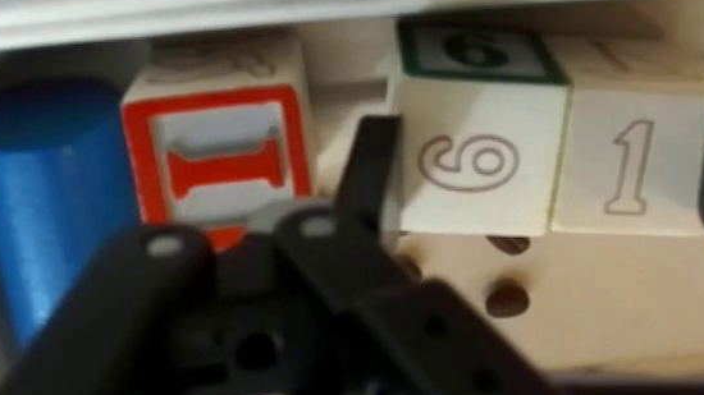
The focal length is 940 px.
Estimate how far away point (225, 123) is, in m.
0.154
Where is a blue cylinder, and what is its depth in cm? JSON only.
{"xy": [42, 138], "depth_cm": 16.2}
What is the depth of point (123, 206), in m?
0.175
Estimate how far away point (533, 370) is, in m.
0.089
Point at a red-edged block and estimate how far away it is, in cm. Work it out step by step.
Pixel: (219, 128)
Opposite edges: (130, 153), (309, 133)
Apparent size = sqrt((309 - 130)^2 + (153 - 133)^2) = 180 px
Actual size ≈ 3.0 cm
Depth = focal length * actual size / apparent size = 940 * 3.0 / 180 = 15.7 cm
